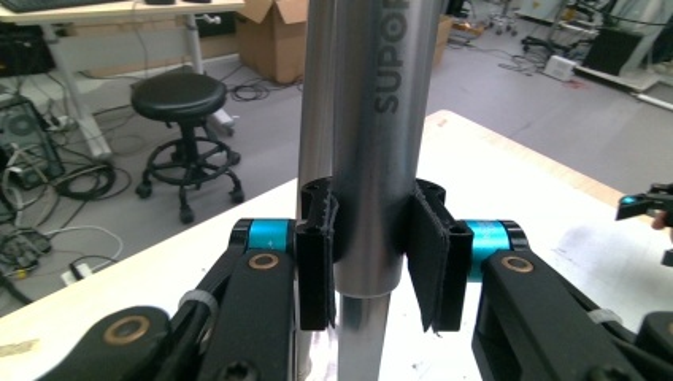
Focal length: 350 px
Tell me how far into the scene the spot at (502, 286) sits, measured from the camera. It's about 2.5 inches away.
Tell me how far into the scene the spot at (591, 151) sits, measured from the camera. It's about 77.8 inches away.
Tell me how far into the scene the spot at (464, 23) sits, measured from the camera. It's about 136.0 inches away.
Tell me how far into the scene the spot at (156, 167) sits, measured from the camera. It's about 53.6 inches away.
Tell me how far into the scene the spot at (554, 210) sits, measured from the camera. It's about 22.8 inches away.
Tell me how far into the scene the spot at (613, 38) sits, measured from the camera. It's about 107.5 inches away.
